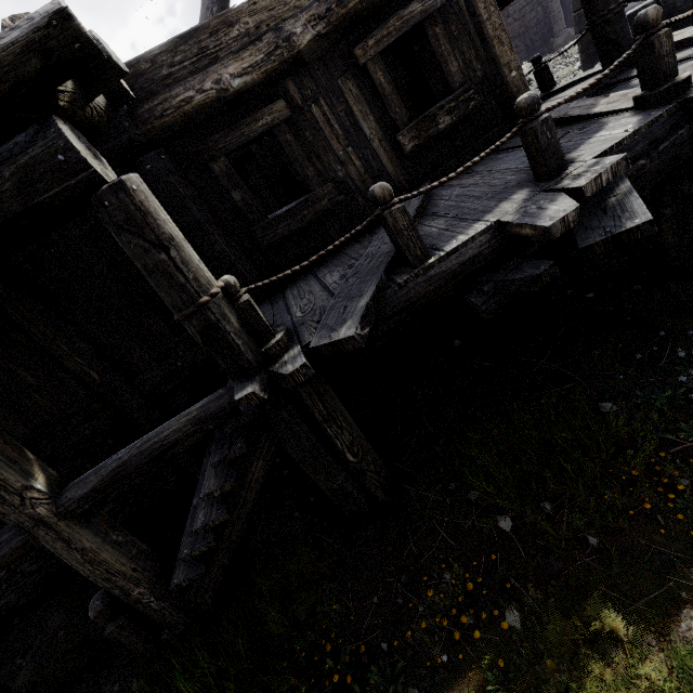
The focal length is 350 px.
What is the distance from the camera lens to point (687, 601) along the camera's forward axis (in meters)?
2.15

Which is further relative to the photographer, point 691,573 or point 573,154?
point 573,154

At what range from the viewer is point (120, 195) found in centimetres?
253

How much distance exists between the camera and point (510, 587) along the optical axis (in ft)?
8.98

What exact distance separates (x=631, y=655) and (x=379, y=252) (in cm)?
361

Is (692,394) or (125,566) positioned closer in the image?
(692,394)

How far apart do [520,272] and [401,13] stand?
3.80m

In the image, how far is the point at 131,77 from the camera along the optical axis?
13.2 ft

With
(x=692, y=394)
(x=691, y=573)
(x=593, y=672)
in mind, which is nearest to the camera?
(x=593, y=672)

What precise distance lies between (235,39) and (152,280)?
11.2 feet

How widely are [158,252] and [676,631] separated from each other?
422 cm

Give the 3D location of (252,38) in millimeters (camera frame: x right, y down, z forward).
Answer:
(-1126, -3702, 4164)

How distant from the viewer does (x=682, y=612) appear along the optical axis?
7.11 feet

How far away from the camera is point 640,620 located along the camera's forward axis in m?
2.24

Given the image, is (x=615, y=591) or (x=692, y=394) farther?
(x=692, y=394)

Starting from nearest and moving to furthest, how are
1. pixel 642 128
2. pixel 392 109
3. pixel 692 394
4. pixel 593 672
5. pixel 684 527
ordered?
pixel 593 672 < pixel 684 527 < pixel 692 394 < pixel 642 128 < pixel 392 109

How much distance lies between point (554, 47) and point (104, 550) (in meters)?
29.2

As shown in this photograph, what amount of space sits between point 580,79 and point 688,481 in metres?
7.22

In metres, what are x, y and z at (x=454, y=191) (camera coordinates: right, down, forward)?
(1.35, -1.95, 4.34)

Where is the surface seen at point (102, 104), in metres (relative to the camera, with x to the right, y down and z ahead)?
(-2.37, -2.35, 3.36)

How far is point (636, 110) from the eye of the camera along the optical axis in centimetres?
355

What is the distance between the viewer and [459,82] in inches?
189

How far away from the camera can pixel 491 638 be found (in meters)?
2.56
